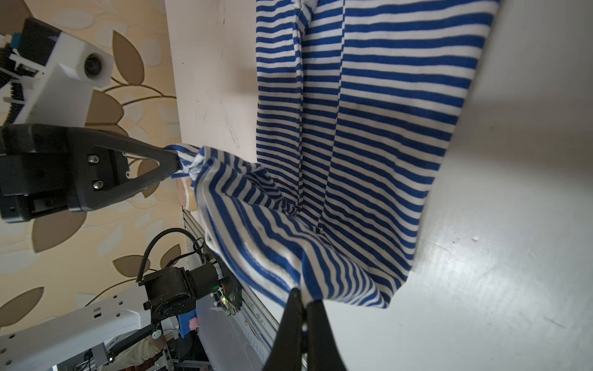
Tell me: point (490, 271) or point (250, 35), which is nearer the camera? Format: JSON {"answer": "point (490, 271)"}
How far is point (349, 210) from where the picture was taken? Give it in metres. Format: JSON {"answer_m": 0.185}
Can you estimate how far point (274, 121) is from point (250, 35)? Give it in metres. Format: JSON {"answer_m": 0.118}
